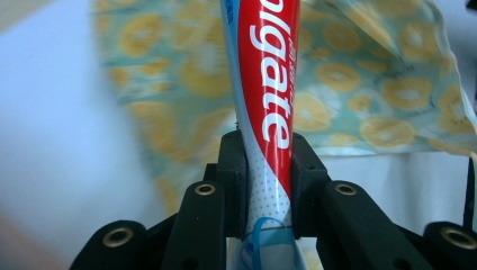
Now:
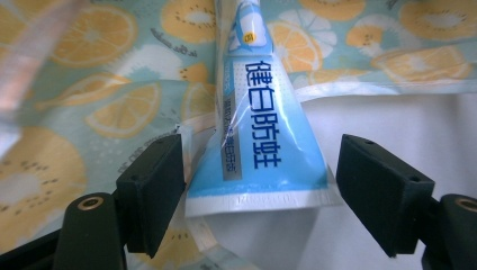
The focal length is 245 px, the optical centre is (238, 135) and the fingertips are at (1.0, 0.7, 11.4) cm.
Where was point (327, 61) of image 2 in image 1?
[334, 120]
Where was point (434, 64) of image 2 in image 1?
[396, 135]
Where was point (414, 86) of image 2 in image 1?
[384, 148]
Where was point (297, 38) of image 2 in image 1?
[315, 105]
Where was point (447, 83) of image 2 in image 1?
[403, 146]
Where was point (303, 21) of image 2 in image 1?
[320, 92]
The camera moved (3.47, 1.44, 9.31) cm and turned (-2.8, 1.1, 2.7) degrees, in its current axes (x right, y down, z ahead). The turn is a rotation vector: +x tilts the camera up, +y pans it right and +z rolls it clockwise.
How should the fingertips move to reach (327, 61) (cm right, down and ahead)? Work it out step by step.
Match in image 1: (334, 120)
Lens distortion: small
Without the rotation = (334, 120) rotated by (2.8, -1.1, -2.7) degrees = (328, 104)
Disparity in y = 104 - 61 = 43 px
Pixels from centre = 104 - 135 = -31 px
Depth = (focal length * move down - pixels from centre * move ahead) / disparity = (245 * 1.44 - (-31) * 9.31) / 43 = (352.8 - (-288.61)) / 43 = 641.41 / 43 = 14.9 cm
Right of the camera = (x - centre x) * depth / focal length = (327 - 238) * 14.9 / 245 = 5.4 cm
Down from the camera = (y - centre y) * depth / focal length = (61 - 135) * 14.9 / 245 = -4.5 cm
Offset = (right, down, depth) - fingertips = (5.4, -4.5, 14.9) - (1.0, 0.7, 11.4) = (4.4, -5.2, 3.5) cm
Between the fingers? no
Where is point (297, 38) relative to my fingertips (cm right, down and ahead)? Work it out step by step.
Match in image 1: (315, 105)
Lens distortion: small
Without the rotation = (315, 105) rotated by (2.8, -1.1, -2.7) degrees = (309, 89)
Disparity in y = 89 - 38 = 51 px
Pixels from centre = 89 - 135 = -46 px
Depth = (focal length * move down - pixels from centre * move ahead) / disparity = (245 * 1.44 - (-46) * 9.31) / 51 = (352.8 - (-428.26)) / 51 = 781.06 / 51 = 15.3 cm
Right of the camera = (x - centre x) * depth / focal length = (297 - 238) * 15.3 / 245 = 3.7 cm
Down from the camera = (y - centre y) * depth / focal length = (38 - 135) * 15.3 / 245 = -6.1 cm
Offset = (right, down, depth) - fingertips = (3.7, -6.1, 15.3) - (1.0, 0.7, 11.4) = (2.7, -6.8, 3.9) cm
Between the fingers? no
